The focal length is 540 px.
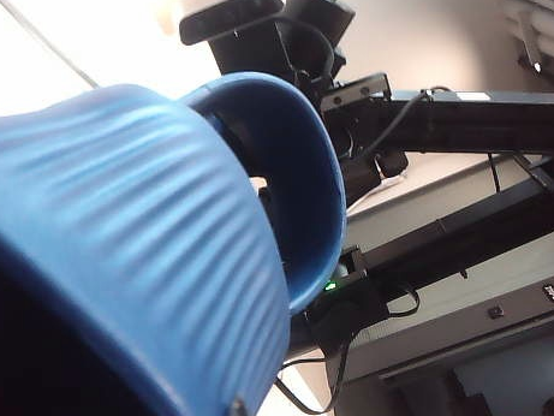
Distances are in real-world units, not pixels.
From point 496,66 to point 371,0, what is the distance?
73.2 cm

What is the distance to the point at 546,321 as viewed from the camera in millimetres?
2587

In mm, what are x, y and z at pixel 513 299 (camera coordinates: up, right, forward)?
(-437, 1125, 2644)

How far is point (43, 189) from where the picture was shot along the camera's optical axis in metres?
0.085

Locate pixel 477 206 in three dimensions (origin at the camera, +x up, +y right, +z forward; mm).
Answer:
(2, 202, 557)

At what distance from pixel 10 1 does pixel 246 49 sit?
179 millimetres

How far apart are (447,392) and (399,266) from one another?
243.7cm

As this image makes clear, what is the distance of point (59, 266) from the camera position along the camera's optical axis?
80 millimetres

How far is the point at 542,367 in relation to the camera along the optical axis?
2.619 meters

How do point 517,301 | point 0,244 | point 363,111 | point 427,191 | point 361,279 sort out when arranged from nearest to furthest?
point 0,244, point 363,111, point 361,279, point 517,301, point 427,191

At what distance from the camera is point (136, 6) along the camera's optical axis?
68.6 cm

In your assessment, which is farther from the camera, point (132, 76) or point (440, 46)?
point (440, 46)

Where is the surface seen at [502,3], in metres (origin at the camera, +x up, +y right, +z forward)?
(1.035, 1.138, 2.769)

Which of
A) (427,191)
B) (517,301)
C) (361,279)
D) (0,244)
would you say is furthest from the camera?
(427,191)

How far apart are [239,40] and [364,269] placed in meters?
0.289

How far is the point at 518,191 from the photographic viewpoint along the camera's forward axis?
54.2 cm

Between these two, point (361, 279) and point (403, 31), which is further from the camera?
point (403, 31)

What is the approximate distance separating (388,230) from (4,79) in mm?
2819

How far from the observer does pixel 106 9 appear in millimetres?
575

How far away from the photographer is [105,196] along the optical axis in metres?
0.094

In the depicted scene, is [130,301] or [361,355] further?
[361,355]

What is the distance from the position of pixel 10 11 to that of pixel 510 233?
1.564 feet

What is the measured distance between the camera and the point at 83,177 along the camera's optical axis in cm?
9.2
